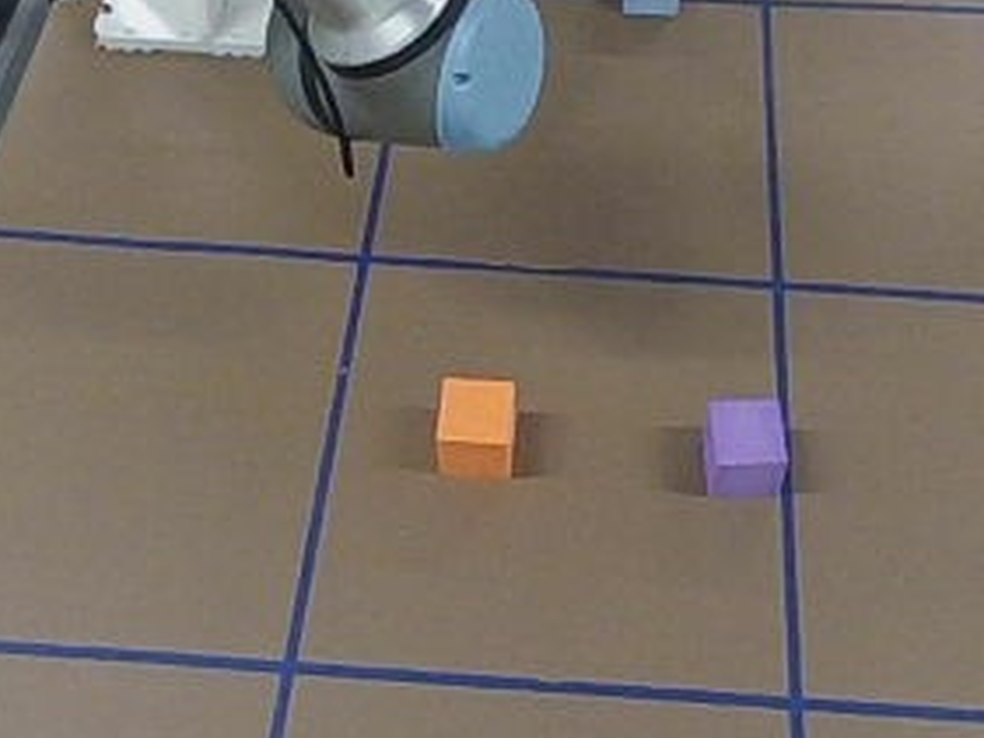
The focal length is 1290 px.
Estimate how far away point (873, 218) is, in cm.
127.9
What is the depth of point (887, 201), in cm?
129.4
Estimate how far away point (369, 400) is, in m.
1.156
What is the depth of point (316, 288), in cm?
122.8
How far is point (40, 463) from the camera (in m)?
1.121
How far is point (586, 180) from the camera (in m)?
1.305
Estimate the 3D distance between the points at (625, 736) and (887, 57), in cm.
79.7
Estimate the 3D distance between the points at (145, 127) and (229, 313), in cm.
26.5
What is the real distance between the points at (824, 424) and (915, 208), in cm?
27.6
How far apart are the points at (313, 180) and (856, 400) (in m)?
0.573
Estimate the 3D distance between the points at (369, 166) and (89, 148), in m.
0.292
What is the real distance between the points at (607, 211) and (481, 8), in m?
0.461
